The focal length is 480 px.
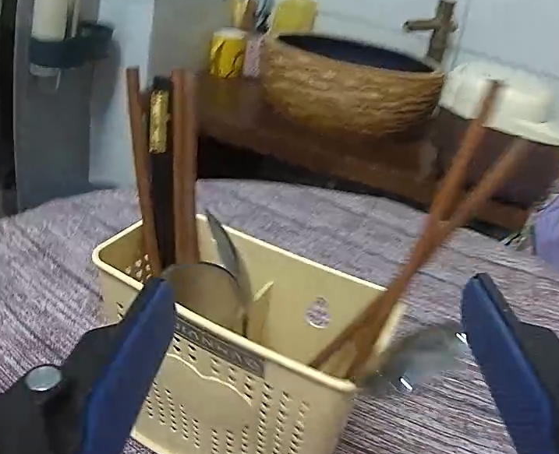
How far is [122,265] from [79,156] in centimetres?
96.3

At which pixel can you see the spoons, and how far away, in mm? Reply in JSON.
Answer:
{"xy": [216, 277], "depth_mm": 220}

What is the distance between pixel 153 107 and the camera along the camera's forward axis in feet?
0.802

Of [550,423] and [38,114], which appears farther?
[38,114]

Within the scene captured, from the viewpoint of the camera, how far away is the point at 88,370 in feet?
0.275

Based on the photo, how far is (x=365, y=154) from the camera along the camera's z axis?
32.10 inches

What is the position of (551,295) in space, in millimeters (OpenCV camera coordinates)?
(316, 91, 499)

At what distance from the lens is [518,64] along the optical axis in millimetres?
1019

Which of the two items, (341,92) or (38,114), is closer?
(341,92)

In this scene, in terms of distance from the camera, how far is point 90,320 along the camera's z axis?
390 millimetres

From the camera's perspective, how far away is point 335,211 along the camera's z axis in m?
0.617

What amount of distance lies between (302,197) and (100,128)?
2.197 feet

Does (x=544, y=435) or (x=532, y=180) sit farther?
(x=532, y=180)

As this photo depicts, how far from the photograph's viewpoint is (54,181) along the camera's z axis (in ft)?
3.405

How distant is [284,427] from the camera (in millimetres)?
213

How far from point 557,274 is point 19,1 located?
3.223ft

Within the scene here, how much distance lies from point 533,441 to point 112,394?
7.8cm

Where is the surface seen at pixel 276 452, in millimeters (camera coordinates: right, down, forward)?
(-4, 118, 230)
